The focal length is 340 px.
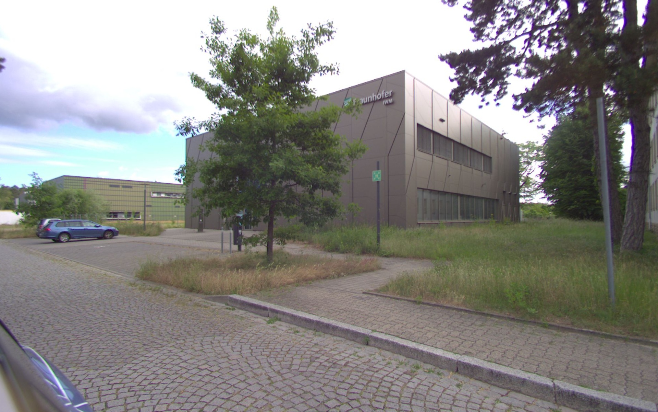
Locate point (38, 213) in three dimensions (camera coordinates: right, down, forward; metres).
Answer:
(-25.39, 0.71, 30.38)

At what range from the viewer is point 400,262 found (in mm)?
11795

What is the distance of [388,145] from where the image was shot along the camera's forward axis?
2130cm

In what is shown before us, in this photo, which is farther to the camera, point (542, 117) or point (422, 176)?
point (422, 176)

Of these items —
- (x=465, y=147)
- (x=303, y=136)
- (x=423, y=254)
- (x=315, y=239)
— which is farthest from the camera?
(x=465, y=147)

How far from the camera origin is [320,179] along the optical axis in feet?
27.7

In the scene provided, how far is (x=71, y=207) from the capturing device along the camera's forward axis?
6148 centimetres

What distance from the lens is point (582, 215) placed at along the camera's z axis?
4114 centimetres

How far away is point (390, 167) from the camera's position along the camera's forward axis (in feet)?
69.4

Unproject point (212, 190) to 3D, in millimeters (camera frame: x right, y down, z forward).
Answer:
(-3126, -385, 9639)

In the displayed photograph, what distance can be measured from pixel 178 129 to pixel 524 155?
8217 centimetres

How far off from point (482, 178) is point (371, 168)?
49.5 ft

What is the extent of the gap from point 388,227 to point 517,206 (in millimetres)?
31231

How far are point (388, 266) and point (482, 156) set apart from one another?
85.9ft

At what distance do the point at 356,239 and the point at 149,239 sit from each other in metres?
18.9

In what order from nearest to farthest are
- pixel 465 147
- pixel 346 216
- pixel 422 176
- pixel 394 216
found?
pixel 346 216, pixel 394 216, pixel 422 176, pixel 465 147

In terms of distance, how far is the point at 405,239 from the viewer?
15.8 metres

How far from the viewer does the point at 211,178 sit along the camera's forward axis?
9041mm

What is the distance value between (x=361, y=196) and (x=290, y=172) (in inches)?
595

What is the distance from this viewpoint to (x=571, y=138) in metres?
41.3

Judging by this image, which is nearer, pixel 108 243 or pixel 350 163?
pixel 350 163

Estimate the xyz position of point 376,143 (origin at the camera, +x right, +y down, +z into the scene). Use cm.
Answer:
(334, -381, 2191)

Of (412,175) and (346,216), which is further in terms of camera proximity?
(412,175)
